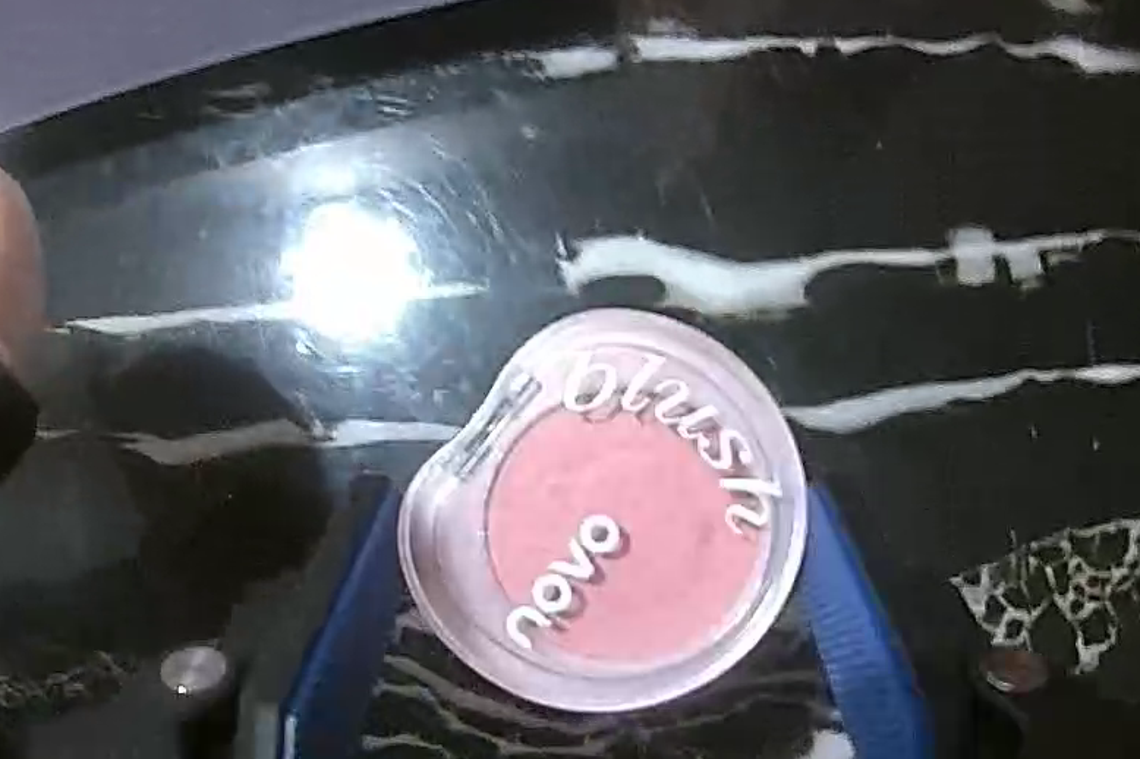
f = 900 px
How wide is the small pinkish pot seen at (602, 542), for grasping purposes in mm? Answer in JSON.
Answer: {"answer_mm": 49}
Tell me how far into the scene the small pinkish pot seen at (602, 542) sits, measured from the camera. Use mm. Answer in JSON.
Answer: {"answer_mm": 115}
